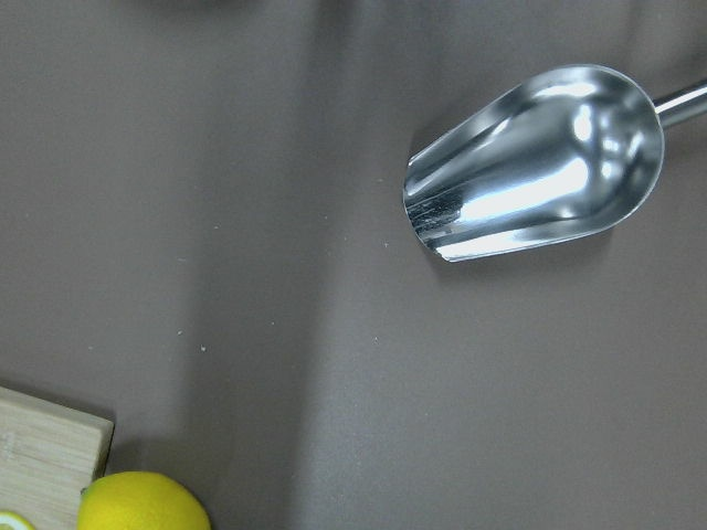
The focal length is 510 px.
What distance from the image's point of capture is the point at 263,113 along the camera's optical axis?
0.334m

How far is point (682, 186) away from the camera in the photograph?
0.321 m

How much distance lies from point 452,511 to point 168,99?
33.3 centimetres

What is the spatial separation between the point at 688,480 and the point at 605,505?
0.182 ft

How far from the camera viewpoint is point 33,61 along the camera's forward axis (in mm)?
341

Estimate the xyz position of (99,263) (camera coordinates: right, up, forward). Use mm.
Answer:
(-173, 0, 347)

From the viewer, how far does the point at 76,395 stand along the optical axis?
0.354 m

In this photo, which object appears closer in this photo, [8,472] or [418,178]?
[418,178]

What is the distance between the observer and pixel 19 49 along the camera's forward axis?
1.120 ft

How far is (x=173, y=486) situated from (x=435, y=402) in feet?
0.588

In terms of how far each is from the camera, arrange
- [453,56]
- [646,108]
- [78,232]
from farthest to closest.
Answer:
1. [78,232]
2. [453,56]
3. [646,108]

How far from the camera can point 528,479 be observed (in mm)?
338

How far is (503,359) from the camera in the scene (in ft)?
1.096

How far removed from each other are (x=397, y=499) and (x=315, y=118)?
0.259 m

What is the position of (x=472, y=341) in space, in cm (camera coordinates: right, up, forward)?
(7.7, -5.1, 33.5)

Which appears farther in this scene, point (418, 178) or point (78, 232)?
point (78, 232)

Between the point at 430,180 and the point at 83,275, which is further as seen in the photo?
the point at 83,275

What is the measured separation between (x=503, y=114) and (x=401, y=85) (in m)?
0.069

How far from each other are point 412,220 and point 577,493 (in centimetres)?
21.0

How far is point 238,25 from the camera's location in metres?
0.332

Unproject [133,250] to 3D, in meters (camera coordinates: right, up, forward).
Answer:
(-0.150, 0.009, 0.345)

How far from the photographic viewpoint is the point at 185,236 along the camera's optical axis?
342mm

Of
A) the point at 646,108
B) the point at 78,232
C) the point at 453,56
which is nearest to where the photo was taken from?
the point at 646,108
